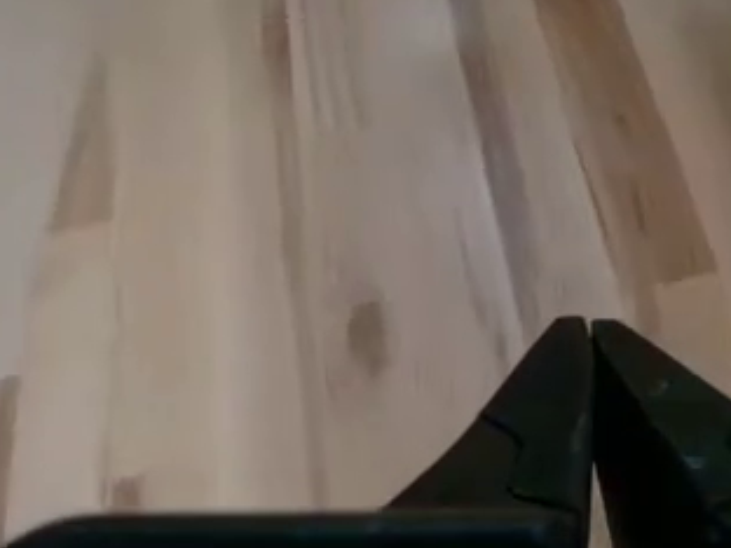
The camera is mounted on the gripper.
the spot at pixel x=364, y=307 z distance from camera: 0.343 m
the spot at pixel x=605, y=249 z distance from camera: 0.321 m
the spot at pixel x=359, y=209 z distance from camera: 0.364 m
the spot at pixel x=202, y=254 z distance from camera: 0.378 m
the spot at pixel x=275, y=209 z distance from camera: 0.377 m
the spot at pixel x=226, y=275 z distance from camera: 0.369 m
